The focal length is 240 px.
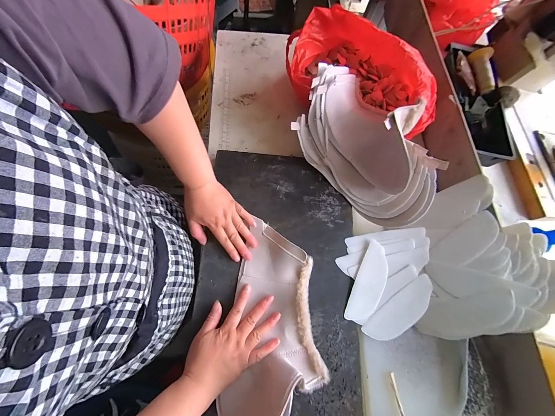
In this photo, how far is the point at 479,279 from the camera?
0.406 m

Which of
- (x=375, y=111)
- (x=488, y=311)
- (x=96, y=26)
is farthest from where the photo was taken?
(x=375, y=111)

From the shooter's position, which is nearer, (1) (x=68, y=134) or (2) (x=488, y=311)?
(1) (x=68, y=134)

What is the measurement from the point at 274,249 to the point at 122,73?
0.335m

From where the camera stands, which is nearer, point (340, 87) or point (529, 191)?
point (340, 87)

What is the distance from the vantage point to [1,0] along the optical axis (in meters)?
0.141

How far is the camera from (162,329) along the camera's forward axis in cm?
32.3

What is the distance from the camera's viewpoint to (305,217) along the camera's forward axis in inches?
19.33

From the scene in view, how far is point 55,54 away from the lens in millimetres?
177

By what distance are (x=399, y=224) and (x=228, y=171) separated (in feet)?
1.196

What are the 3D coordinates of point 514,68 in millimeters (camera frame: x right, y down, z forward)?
(632, -372, 632)

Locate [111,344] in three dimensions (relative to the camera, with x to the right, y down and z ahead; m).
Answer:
(-0.162, 0.133, 0.232)

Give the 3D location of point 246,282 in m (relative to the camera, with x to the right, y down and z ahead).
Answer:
(-0.057, 0.137, 0.434)

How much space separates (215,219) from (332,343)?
11.88 inches

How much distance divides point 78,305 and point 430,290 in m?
0.504

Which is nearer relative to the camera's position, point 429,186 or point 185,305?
point 185,305

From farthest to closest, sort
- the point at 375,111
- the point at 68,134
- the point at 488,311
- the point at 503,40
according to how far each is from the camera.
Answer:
the point at 503,40, the point at 375,111, the point at 488,311, the point at 68,134

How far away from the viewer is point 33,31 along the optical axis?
160mm

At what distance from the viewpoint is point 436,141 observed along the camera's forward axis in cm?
57.0

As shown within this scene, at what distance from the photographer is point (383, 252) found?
1.530ft

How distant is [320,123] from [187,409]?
1.694 feet

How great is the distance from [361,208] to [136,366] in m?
0.467

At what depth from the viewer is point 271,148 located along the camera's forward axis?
0.567 meters
